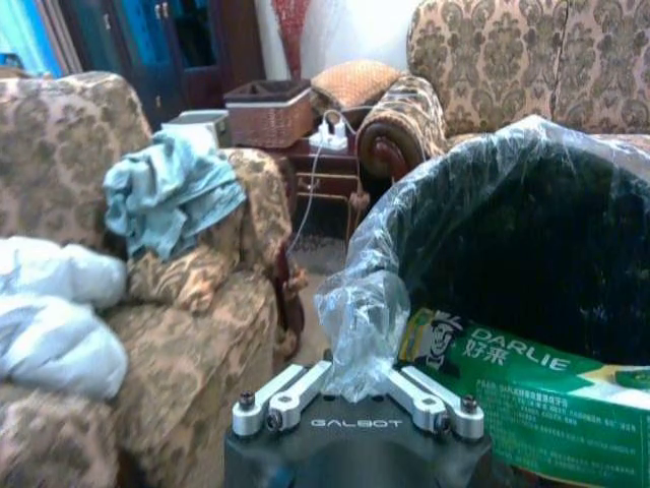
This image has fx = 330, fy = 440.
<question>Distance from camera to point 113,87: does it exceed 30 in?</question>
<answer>Yep</answer>
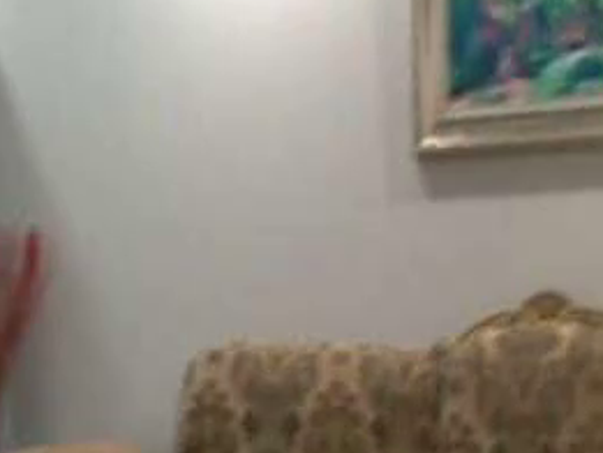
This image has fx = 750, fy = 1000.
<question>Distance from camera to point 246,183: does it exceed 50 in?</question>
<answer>Yep</answer>
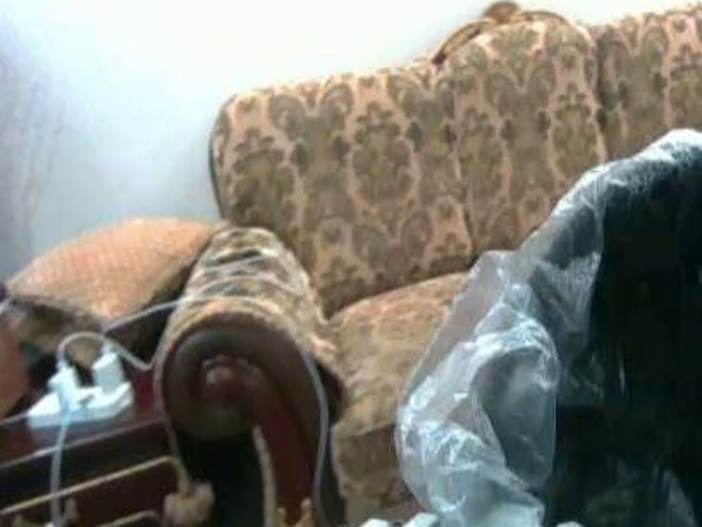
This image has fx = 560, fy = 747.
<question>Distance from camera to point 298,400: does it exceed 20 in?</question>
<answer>Yep</answer>
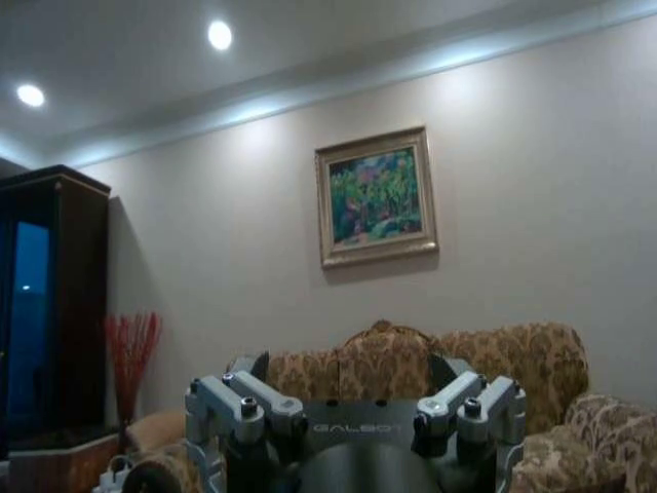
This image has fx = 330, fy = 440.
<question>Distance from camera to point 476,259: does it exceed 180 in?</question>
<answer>Nope</answer>
